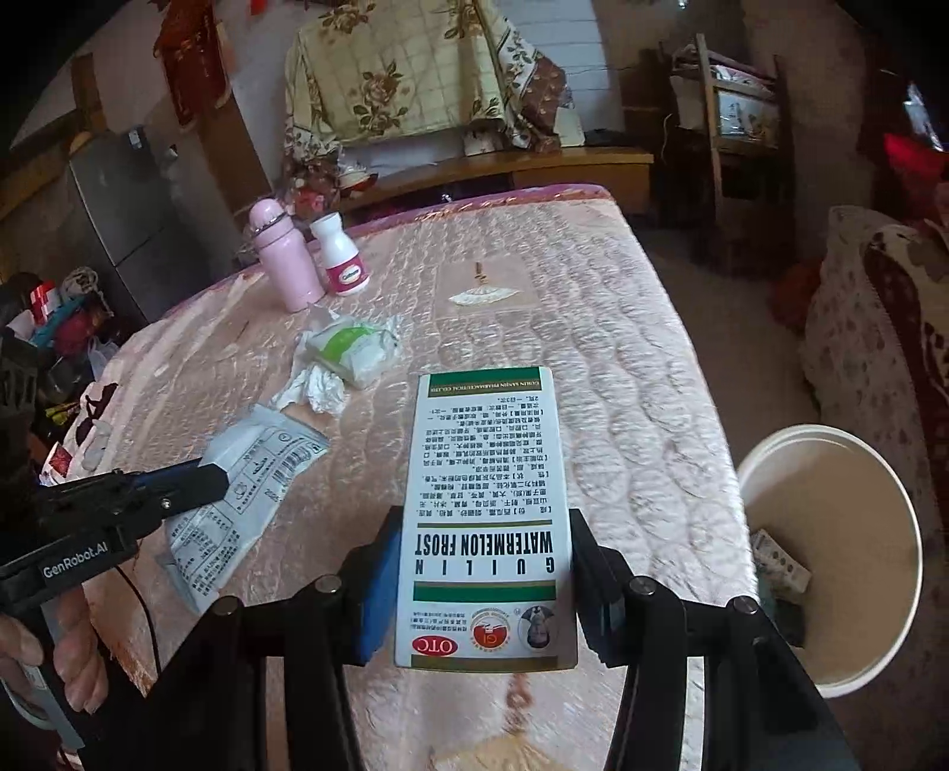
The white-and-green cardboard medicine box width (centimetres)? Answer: 4.8
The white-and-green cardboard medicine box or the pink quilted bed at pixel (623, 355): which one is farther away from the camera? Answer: pink quilted bed
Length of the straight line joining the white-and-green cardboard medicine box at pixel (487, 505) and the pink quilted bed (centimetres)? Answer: 19.6
